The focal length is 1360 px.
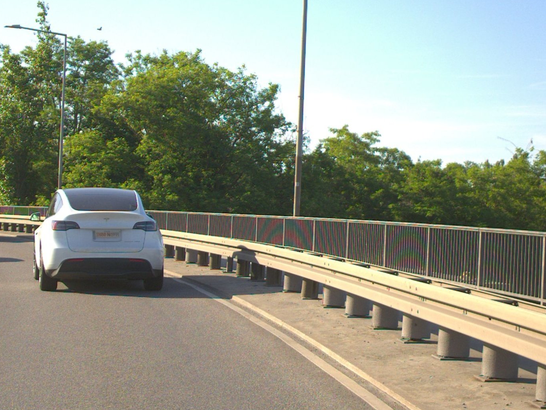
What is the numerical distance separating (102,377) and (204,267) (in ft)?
49.8

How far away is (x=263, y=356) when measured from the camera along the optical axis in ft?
41.7

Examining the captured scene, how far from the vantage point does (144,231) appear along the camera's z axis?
798 inches

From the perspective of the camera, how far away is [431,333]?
13.0 metres

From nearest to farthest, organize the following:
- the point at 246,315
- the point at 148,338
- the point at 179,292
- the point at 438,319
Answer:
the point at 438,319 → the point at 148,338 → the point at 246,315 → the point at 179,292

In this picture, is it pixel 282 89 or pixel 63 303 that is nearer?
pixel 63 303

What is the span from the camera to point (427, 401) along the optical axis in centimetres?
976

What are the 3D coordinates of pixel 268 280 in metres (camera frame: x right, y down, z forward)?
(-0.07, 1.22, 22.15)

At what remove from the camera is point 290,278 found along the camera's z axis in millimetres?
20965

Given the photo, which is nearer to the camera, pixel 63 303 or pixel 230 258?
pixel 63 303

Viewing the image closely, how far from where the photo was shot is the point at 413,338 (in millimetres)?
13331

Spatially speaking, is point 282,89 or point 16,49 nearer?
point 282,89

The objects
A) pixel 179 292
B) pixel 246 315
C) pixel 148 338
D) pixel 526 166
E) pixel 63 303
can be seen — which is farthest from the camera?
pixel 526 166

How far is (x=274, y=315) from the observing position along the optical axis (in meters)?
16.8

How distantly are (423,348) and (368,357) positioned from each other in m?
0.70

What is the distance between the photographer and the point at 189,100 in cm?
6114

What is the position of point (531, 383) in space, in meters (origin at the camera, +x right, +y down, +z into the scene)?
(1.97, 1.35, 10.42)

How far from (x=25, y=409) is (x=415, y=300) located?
13.5 feet

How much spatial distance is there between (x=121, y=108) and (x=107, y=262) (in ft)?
134

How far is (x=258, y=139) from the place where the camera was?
6148cm

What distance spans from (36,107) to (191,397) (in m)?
57.3

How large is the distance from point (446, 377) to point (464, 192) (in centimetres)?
5501

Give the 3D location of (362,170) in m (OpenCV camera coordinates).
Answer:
(4.44, -1.72, 68.09)
